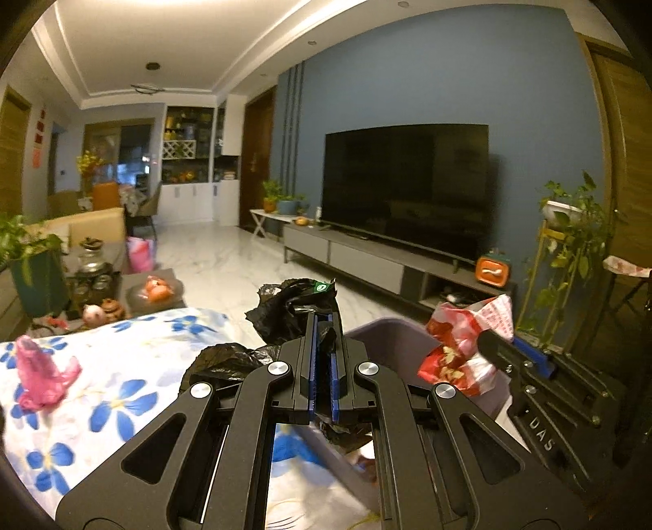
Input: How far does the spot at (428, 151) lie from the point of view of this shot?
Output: 1.38 metres
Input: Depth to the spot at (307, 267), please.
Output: 2.32 metres
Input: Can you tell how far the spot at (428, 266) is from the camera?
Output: 1.35 metres
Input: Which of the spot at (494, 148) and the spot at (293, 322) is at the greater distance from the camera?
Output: the spot at (494, 148)
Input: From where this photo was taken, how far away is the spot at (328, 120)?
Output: 2.23 metres
